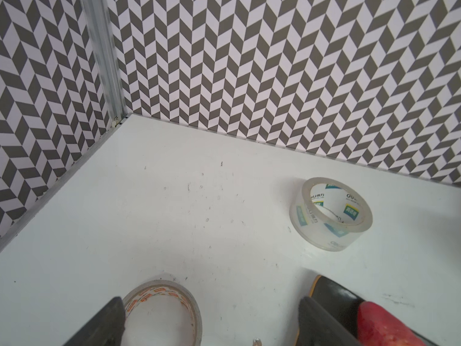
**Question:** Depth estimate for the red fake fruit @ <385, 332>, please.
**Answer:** around 20.3 cm

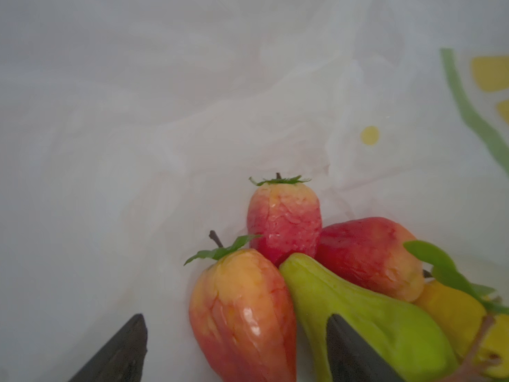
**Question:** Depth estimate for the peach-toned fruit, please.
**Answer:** around 11.8 cm

